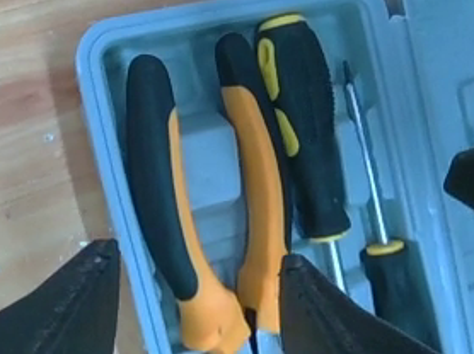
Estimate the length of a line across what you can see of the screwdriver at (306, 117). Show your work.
Real span ≈ 8.5 cm
Opposite edges: (280, 15), (338, 241)
Span in pixels = √((338 - 280)² + (241 - 15)²) = 233 px
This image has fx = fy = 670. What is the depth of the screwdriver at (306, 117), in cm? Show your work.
Distance = focal length · real span / span in pixels = 670 · 8.5 / 233 = 24.4 cm
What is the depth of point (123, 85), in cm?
23.3
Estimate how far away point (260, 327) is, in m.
0.238
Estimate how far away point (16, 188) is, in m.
0.233
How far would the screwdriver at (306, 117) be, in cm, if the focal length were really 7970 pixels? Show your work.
Distance = focal length · real span / span in pixels = 7970 · 8.5 / 233 = 290.8 cm
